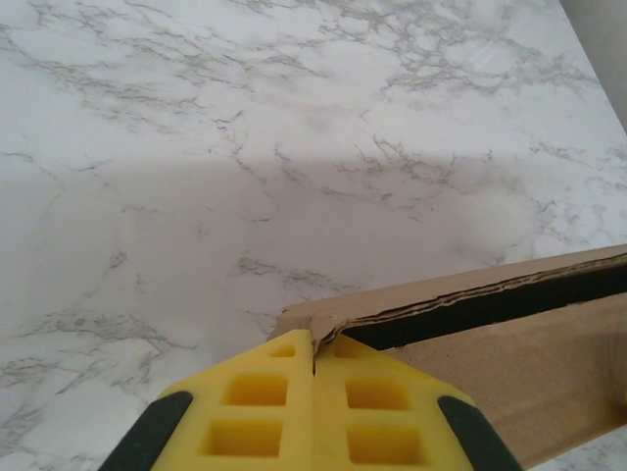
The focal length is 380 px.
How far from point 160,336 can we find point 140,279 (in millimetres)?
41

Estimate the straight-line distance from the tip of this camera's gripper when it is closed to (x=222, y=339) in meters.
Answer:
0.18

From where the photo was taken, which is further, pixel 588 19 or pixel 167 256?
pixel 588 19

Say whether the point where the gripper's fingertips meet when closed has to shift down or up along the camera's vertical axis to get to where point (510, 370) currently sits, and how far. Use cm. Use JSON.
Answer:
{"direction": "down", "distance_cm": 2.3}

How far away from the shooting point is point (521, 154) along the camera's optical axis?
17.19 inches

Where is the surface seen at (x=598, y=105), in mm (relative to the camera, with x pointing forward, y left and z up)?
(531, -400, 179)

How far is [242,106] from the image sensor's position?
1.089 feet

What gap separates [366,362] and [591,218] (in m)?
0.48

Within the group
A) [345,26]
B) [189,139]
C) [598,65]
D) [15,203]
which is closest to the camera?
[15,203]

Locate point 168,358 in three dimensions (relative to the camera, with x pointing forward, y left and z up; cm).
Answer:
(24.6, 9.3, -8.0)

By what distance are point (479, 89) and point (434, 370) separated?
1.362 ft

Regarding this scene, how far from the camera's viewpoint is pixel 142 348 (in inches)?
9.59

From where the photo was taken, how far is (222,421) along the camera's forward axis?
5.8cm

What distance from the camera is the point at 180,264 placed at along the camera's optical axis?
270 millimetres

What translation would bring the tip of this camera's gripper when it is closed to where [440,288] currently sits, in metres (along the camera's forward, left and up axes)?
(0.013, -0.035, 0.014)

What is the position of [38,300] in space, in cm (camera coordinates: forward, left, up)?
(23.4, 16.8, -4.1)

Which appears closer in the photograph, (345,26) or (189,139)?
(189,139)

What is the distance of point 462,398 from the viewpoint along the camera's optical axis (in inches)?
2.50

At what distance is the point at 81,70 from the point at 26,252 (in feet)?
0.49

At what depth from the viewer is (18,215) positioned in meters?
0.25

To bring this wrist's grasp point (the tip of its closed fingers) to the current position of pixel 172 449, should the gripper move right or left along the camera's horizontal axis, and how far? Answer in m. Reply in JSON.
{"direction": "left", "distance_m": 0.020}

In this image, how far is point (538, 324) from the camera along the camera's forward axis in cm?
16.0

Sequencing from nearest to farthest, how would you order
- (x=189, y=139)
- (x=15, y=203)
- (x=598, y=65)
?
(x=15, y=203) < (x=189, y=139) < (x=598, y=65)

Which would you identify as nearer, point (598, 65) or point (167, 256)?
point (167, 256)

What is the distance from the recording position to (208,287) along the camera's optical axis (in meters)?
0.27

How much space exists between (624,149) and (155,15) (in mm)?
594

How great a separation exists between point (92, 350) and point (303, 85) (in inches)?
10.97
